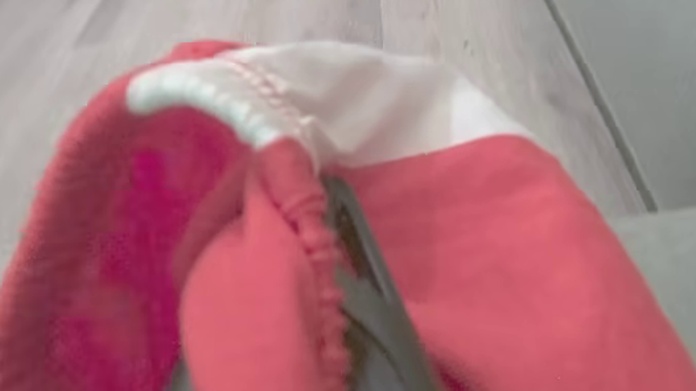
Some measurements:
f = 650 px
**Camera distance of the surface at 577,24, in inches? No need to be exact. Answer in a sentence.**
In camera coordinates, the surface at 577,24 has a depth of 32 in.

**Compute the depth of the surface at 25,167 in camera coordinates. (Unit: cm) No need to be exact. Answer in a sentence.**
In camera coordinates, the surface at 25,167 has a depth of 114 cm.

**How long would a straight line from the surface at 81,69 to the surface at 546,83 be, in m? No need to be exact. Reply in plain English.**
Straight-line distance, the surface at 81,69 to the surface at 546,83: 0.96 m.

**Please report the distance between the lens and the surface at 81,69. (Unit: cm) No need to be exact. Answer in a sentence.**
The camera is separated from the surface at 81,69 by 136 cm.

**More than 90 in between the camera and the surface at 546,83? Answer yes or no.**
No.

